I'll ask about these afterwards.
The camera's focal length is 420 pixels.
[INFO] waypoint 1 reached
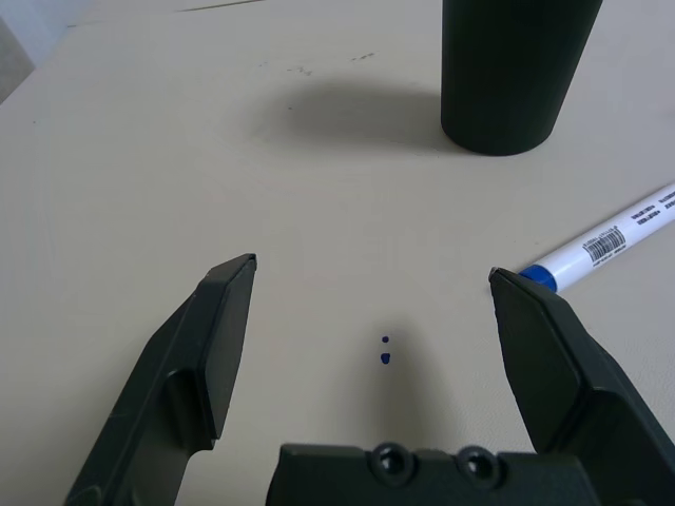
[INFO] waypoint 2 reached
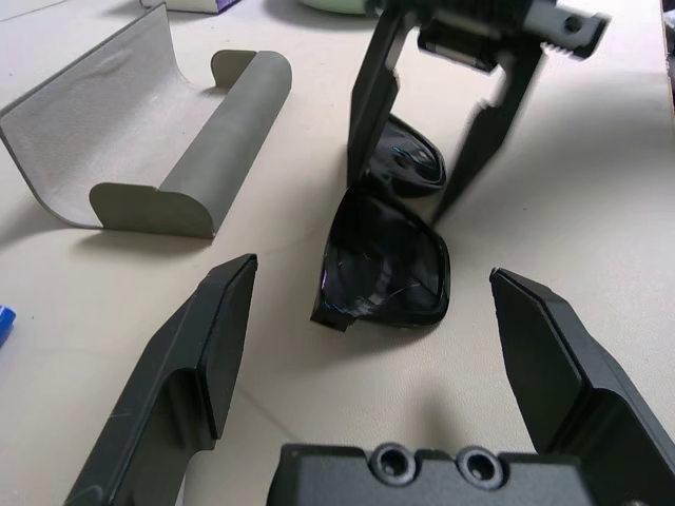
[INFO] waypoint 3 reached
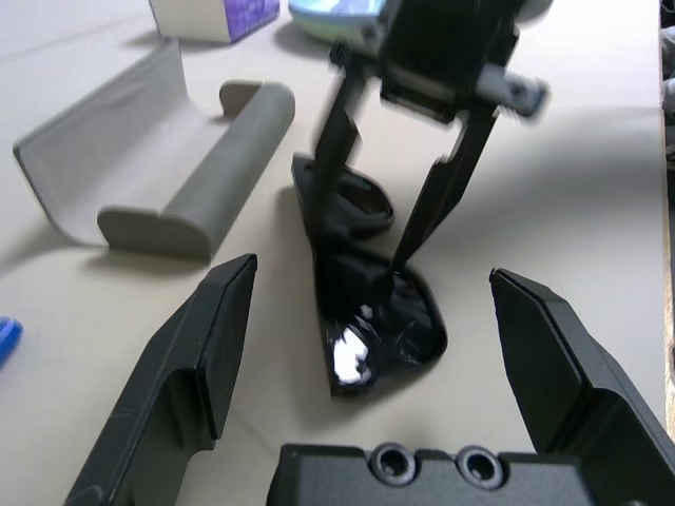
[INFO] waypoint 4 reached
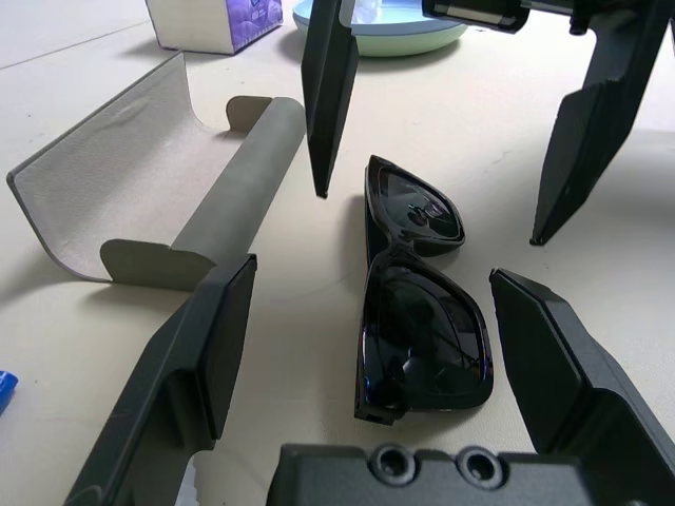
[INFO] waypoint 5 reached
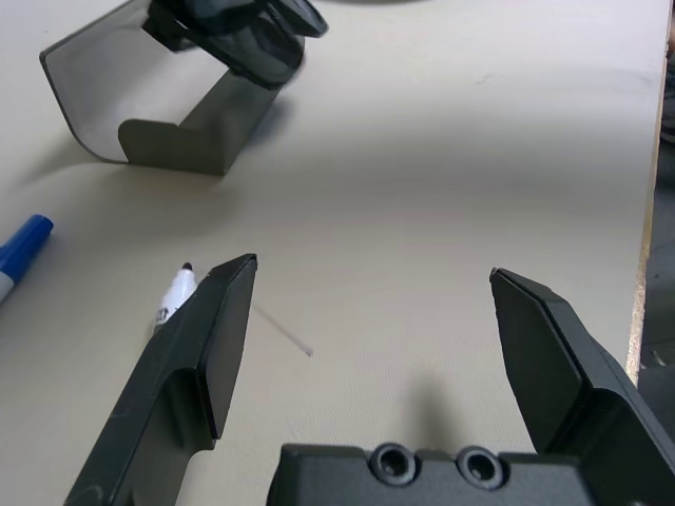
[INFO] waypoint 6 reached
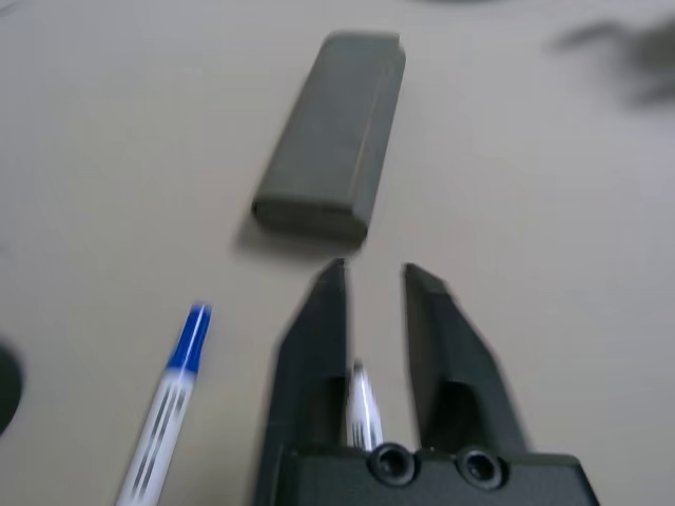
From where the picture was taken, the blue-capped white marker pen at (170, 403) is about 18 cm away.
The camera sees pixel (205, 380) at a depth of 18 cm.
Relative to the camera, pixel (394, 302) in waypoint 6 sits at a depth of 20 cm.
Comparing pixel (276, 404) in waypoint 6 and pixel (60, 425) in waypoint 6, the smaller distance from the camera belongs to pixel (276, 404) in waypoint 6.
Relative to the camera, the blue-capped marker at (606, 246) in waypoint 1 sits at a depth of 17 cm.
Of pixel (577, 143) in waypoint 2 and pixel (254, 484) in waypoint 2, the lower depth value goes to pixel (254, 484) in waypoint 2.
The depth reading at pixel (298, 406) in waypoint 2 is 13 cm.
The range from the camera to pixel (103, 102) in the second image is 22 cm.
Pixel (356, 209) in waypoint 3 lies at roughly 22 cm from the camera.
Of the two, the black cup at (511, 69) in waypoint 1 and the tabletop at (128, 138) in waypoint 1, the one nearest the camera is the black cup.
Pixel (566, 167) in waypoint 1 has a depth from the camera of 21 cm.
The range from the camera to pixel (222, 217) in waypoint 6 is 24 cm.
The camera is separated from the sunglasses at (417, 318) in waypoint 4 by 15 cm.
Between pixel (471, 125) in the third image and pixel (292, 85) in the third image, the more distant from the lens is pixel (292, 85) in the third image.
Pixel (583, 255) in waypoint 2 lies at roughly 17 cm from the camera.
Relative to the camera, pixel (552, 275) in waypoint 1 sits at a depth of 16 cm.
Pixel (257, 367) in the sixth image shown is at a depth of 18 cm.
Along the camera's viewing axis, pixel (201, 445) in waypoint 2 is 9 cm out.
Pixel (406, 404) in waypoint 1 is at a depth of 14 cm.
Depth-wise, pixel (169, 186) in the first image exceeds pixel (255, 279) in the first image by 6 cm.
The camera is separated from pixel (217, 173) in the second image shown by 19 cm.
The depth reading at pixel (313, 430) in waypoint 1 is 14 cm.
